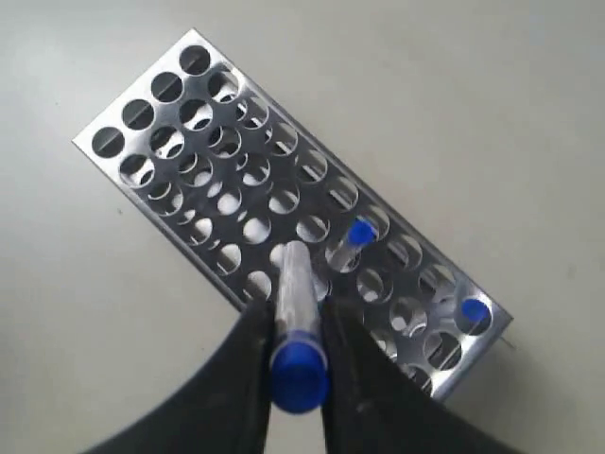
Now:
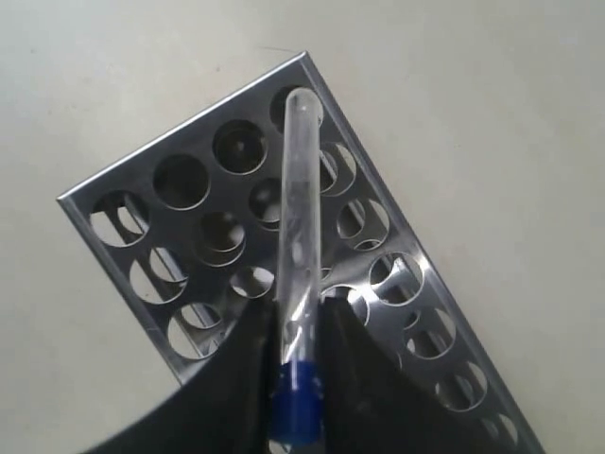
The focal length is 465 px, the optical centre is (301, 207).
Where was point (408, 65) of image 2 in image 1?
[300, 48]
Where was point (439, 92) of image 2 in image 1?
[325, 58]
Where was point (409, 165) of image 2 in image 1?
[318, 109]
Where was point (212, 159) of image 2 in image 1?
[157, 100]
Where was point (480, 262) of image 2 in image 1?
[389, 161]
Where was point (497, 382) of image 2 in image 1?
[367, 188]
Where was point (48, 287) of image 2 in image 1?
[92, 246]
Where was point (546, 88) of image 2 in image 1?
[401, 35]
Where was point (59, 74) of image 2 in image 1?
[79, 113]
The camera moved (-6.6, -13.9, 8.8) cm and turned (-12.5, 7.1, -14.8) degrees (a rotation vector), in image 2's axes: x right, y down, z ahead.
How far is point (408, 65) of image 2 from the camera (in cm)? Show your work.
In image 1: (300, 48)
Lens distortion: small
Without the rotation = (300, 48) rotated by (12.5, -7.1, 14.8) degrees = (299, -78)
Parallax in y = -78 − 65 = -143 px
Pixels from centre = -78 − 207 = -285 px
Depth = (focal length × move down − pixels from centre × move ahead) / parallax = (465 × (-13.9) − (-285) × 8.8) / (-143) = (-6463.5 − (-2508)) / (-143) = -3955.5 / (-143) = 27.7 cm
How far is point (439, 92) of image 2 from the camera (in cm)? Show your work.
In image 1: (325, 58)
Lens distortion: small
Without the rotation = (325, 58) rotated by (12.5, -7.1, 14.8) degrees = (322, -57)
Parallax in y = -57 − 92 = -149 px
Pixels from centre = -57 − 207 = -264 px
Depth = (focal length × move down − pixels from centre × move ahead) / parallax = (465 × (-13.9) − (-264) × 8.8) / (-149) = (-6463.5 − (-2323.2)) / (-149) = -4140.3 / (-149) = 27.8 cm
